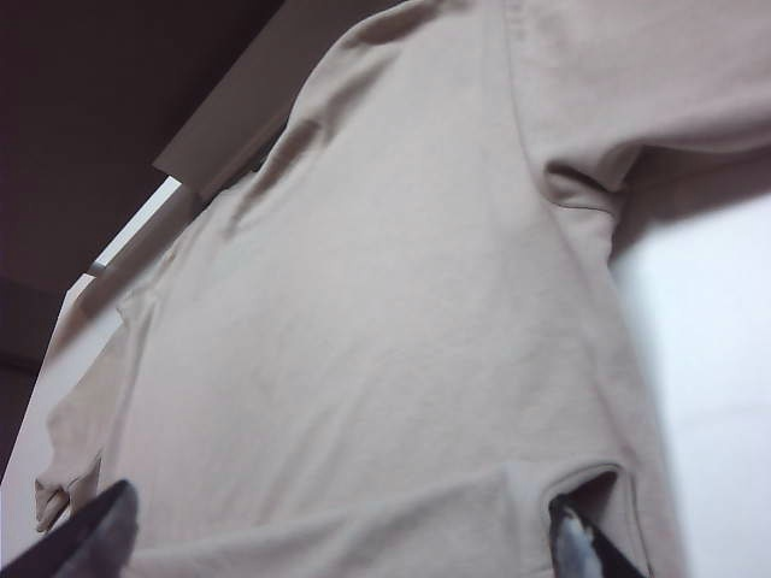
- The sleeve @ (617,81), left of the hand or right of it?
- From what I can see, right.
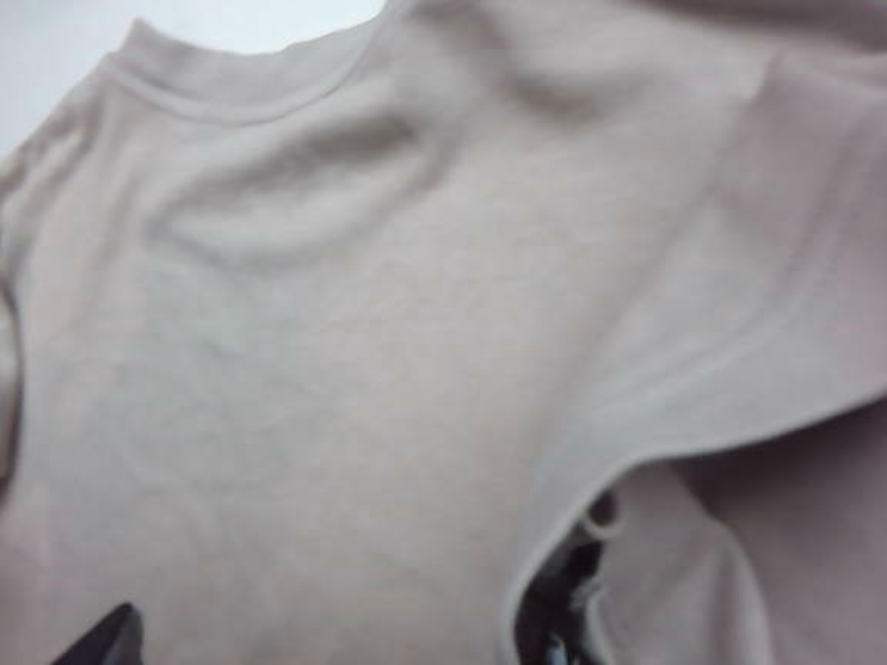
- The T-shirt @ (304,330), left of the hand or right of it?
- From what I can see, left.
